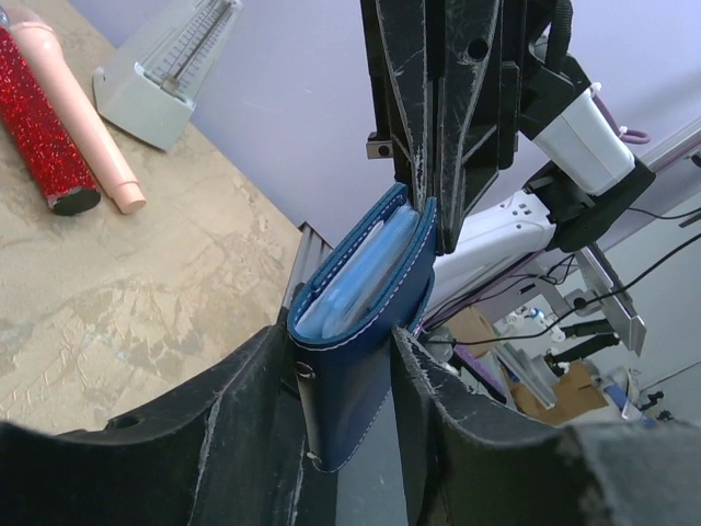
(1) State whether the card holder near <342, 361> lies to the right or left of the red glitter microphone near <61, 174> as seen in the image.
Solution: right
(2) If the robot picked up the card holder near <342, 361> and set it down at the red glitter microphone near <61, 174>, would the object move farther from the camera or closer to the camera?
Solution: farther
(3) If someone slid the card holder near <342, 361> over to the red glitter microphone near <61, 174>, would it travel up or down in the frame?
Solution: up
